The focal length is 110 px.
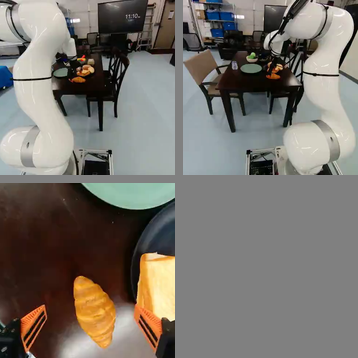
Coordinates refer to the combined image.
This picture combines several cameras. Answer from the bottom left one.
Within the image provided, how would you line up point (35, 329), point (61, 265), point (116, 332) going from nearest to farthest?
point (35, 329) < point (61, 265) < point (116, 332)

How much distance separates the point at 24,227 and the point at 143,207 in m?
0.192

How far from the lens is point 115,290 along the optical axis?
0.706ft

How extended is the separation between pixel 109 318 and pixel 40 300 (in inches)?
4.92

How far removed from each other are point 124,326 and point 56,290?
0.162 m

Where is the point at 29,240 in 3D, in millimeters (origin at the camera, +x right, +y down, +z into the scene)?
(-93, -48, 186)

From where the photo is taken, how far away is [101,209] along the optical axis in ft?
0.643

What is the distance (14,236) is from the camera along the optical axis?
18.3cm

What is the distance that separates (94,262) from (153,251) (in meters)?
0.113

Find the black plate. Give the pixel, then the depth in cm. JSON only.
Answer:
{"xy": [167, 234], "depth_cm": 20.9}

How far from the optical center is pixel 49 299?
0.656ft

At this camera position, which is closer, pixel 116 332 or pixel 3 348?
pixel 3 348

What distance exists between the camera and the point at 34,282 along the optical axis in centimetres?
19.4

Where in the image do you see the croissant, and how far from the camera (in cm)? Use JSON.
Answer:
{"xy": [95, 312], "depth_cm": 16.7}

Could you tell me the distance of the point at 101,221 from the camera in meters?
0.198

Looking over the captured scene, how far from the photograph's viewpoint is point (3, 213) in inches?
7.01

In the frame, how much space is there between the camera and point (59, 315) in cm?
20.5

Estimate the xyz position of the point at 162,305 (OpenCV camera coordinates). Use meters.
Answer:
(0.122, 0.056, 0.172)

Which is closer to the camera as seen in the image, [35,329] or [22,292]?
[35,329]

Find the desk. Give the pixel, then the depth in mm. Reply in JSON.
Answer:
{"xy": [21, 225], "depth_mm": 183}
